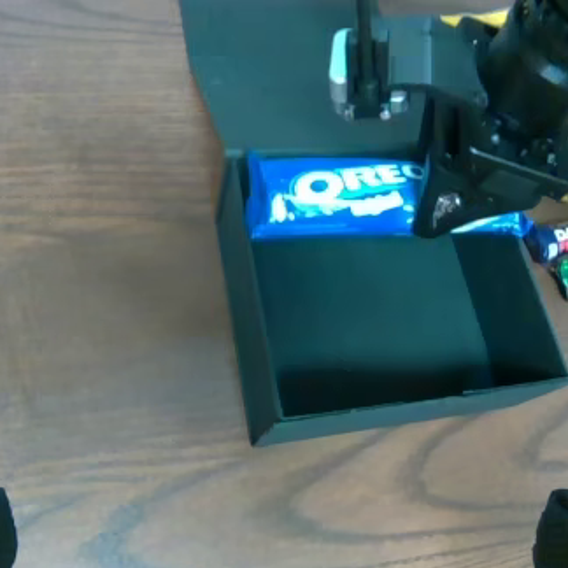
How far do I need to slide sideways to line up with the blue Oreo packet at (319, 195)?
Right 3.2 centimetres

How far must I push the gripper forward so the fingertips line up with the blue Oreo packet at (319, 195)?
29.3 centimetres

